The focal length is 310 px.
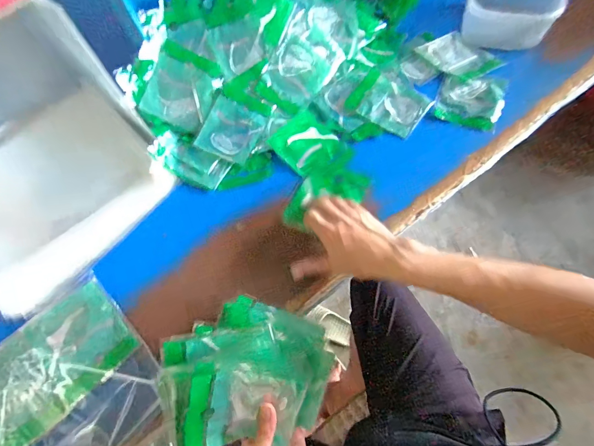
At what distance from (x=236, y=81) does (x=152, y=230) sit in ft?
0.993

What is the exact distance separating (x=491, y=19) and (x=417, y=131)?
1.033ft

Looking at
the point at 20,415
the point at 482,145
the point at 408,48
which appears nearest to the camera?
the point at 20,415

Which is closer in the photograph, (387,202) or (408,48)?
(387,202)

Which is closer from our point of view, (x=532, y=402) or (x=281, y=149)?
(x=281, y=149)

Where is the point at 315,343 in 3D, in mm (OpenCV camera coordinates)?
(24, 158, 405)

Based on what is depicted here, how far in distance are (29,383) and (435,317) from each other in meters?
1.072

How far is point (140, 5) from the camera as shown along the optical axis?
1.754ft

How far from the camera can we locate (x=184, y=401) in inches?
13.24

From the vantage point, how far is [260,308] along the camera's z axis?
1.377 ft

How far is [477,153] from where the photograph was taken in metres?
0.524

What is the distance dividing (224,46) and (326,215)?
1.248ft

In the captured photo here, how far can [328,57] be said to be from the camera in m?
0.595

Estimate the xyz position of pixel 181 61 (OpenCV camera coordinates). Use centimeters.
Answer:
(-20.4, -28.5, 54.6)

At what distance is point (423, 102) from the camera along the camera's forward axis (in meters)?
0.567

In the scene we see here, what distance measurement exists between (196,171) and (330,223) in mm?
272

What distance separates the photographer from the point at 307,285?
0.447m

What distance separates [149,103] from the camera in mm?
542

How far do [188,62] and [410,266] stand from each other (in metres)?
0.502

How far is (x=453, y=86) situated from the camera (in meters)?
0.572

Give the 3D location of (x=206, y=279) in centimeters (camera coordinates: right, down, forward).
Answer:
(-13.8, 8.6, 47.0)

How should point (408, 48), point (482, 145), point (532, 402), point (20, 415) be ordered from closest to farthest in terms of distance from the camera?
1. point (20, 415)
2. point (482, 145)
3. point (408, 48)
4. point (532, 402)

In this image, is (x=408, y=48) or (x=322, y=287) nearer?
(x=322, y=287)
